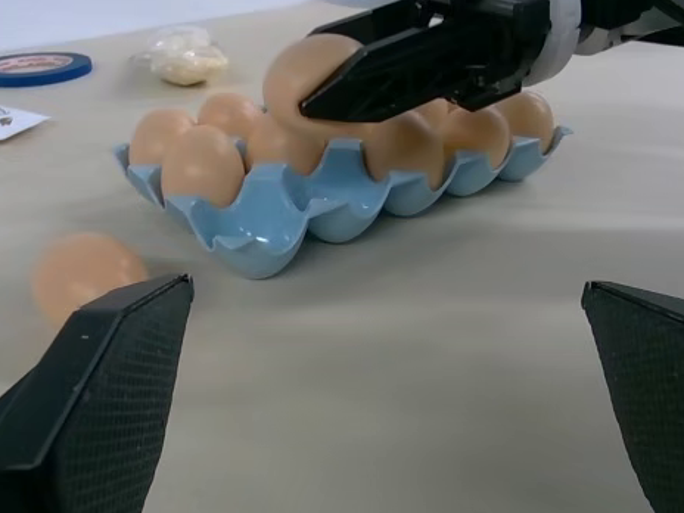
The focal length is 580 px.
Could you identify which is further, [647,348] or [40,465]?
[647,348]

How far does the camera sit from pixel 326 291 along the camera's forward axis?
0.250 metres

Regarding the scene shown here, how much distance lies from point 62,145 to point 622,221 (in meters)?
0.367

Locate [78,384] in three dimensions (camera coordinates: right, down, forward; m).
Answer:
(-0.029, 0.014, 0.064)

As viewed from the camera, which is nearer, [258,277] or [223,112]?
[258,277]

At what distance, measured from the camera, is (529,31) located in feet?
0.730

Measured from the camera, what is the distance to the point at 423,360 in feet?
0.685

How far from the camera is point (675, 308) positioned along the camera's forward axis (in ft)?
0.254

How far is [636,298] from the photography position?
0.086m

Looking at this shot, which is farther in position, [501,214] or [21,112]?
[21,112]

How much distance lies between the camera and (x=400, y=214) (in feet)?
0.975

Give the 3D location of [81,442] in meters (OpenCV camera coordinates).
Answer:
(-0.028, 0.020, 0.062)

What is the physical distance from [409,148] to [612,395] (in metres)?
0.208

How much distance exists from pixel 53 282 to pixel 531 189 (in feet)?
0.840

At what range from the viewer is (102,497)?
0.067 metres

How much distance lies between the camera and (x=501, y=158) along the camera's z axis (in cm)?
31.0

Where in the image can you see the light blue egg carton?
(263, 230)

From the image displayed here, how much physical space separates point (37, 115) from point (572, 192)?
39.0 centimetres
